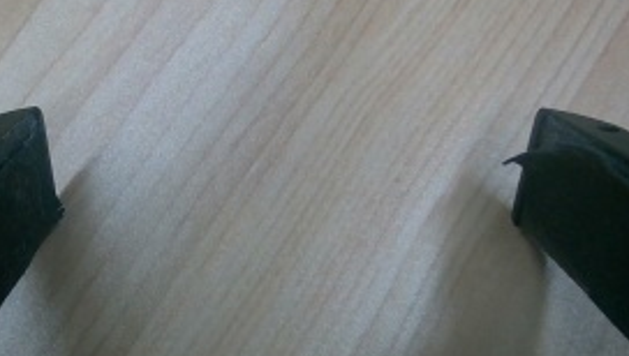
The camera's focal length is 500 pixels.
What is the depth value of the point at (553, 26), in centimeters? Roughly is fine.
12 centimeters
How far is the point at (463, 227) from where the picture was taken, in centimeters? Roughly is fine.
10 centimeters
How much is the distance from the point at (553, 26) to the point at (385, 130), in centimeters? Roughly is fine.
5 centimeters
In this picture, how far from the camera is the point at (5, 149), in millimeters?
69 millimeters
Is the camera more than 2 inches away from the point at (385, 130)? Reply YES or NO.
YES
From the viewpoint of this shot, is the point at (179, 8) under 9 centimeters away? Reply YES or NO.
NO
